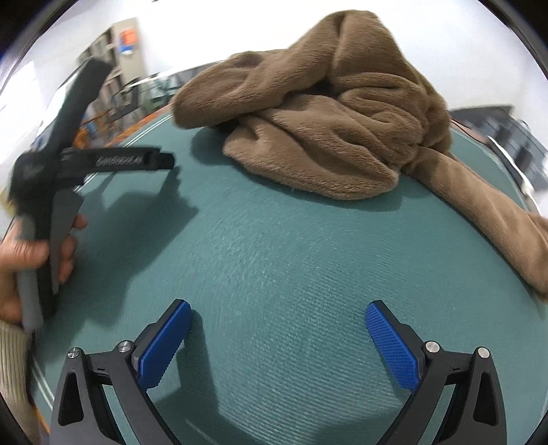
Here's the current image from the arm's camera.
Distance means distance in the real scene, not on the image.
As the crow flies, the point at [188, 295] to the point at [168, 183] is 13.7 cm.
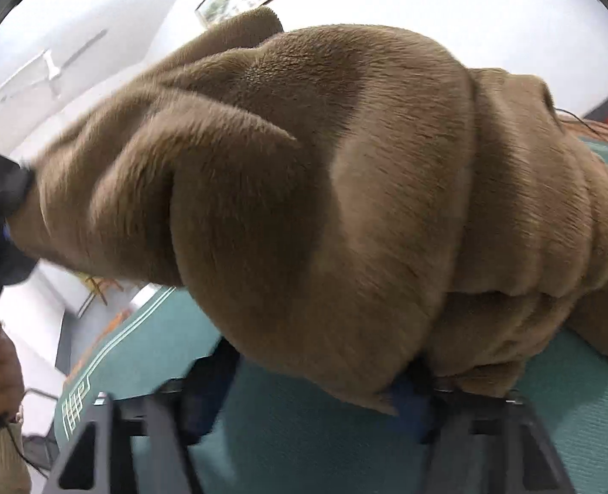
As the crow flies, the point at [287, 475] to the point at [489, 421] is 12.1 cm.
